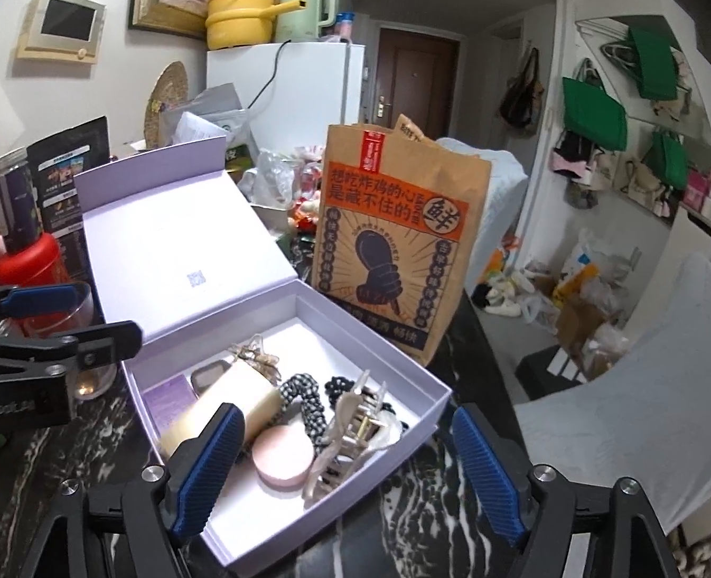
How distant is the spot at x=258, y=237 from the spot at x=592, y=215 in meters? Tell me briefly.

2.10 m or so.

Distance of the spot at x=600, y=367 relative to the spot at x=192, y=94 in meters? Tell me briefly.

Best guess: 1.96 m.

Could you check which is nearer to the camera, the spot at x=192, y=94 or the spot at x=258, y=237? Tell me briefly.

Should be the spot at x=258, y=237.

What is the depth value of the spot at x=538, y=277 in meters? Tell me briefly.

I'd estimate 1.87 m.

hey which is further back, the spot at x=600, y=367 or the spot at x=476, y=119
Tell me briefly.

Looks like the spot at x=476, y=119.

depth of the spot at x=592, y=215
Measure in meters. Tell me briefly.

Its depth is about 1.64 m.

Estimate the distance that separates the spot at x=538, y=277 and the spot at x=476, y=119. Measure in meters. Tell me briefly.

Approximately 1.71 m.

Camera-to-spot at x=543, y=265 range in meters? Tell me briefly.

1.90 m from the camera.

